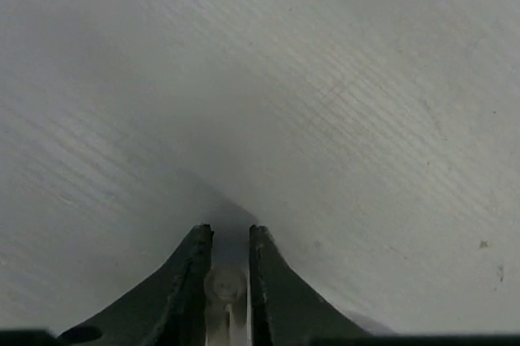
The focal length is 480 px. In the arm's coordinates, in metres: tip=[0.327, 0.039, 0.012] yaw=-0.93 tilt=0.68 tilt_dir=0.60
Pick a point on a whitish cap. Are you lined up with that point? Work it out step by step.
Whitish cap: at (222, 288)
Going straight down, the gripper lands at: (238, 234)
Error right in the picture ≈ -0.005 m
Error up in the picture ≈ -0.016 m
Picture right, in the arm's axes = (cos(yaw), sin(yaw)) = (cos(-0.93), sin(-0.93)) = (0.598, -0.802)
Picture up, in the arm's axes = (-sin(yaw), cos(yaw)) = (0.802, 0.598)
Move = error right * picture right + error up * picture up = -0.005 * (0.598, -0.802) + (-0.016) * (0.802, 0.598) = (-0.016, -0.006) m
Goal = tip + move = (0.327, 0.039) + (-0.016, -0.006) = (0.311, 0.033) m
Length of the move = sqrt((-0.016)^2 + (-0.006)^2) = 0.017 m
Lined up (within 0.02 m)? 0.017 < 0.02, so yes
